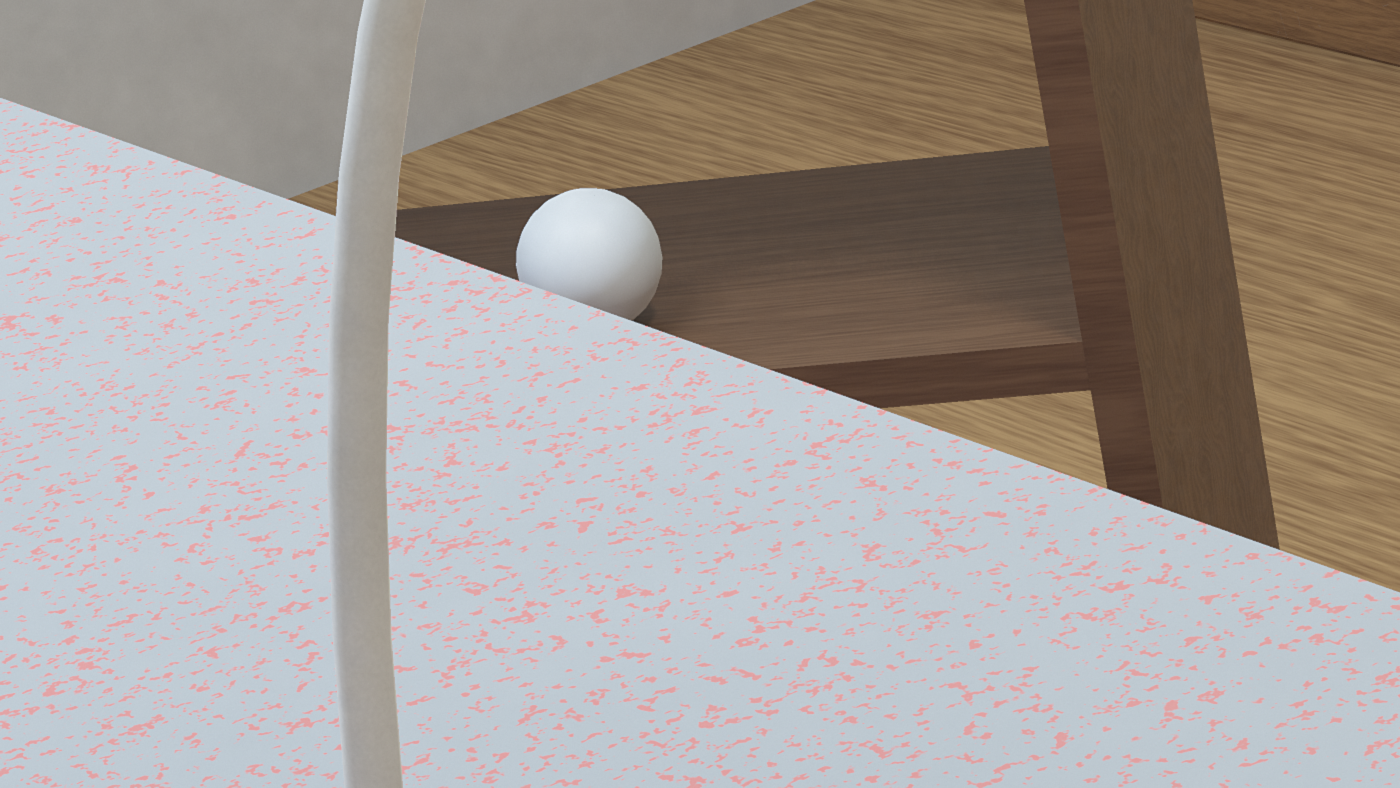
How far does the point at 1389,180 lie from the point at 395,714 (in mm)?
2826

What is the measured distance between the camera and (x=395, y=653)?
1128 mm

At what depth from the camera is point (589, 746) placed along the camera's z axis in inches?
42.11

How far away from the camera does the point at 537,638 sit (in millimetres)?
1122

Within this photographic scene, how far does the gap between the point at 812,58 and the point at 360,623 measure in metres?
3.240

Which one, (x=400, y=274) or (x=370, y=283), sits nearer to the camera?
(x=370, y=283)

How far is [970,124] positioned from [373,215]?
3062 millimetres

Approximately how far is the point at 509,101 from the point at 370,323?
3.250 metres

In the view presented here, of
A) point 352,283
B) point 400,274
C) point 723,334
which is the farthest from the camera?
point 723,334

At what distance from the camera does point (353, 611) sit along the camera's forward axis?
767mm

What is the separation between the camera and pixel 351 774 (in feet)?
2.545

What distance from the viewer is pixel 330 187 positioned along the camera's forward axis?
12.879 ft

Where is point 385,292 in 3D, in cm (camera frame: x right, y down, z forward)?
(-4.3, -1.4, 75.6)

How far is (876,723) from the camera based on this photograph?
105.5cm

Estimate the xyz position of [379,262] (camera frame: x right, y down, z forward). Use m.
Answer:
(-0.043, -0.018, 0.753)

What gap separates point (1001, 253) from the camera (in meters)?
1.895

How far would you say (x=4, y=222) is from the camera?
4.683 feet

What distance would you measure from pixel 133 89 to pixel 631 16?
15.71 inches

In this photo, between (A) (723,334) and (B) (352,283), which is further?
(A) (723,334)

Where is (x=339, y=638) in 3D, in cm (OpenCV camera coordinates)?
(-5.0, 3.4, 76.9)

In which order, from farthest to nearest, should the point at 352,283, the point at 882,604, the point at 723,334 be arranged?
the point at 723,334 > the point at 882,604 > the point at 352,283

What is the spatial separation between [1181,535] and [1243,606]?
0.040m
